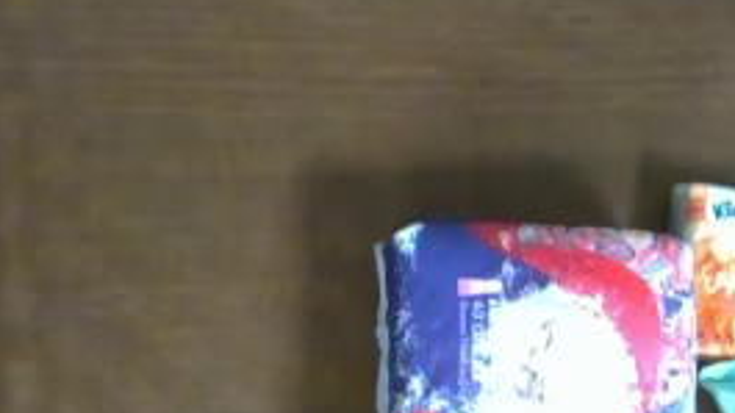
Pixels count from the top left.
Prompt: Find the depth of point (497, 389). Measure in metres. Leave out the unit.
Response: 0.332

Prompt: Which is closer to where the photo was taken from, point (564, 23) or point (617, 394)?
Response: point (617, 394)

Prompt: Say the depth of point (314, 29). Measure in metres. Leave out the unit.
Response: 0.410

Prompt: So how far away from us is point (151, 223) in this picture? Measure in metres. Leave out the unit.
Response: 0.394

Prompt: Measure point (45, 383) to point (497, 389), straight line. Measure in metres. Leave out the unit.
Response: 0.189

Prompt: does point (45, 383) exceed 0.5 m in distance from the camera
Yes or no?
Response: no

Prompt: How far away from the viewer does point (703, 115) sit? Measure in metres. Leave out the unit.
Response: 0.415

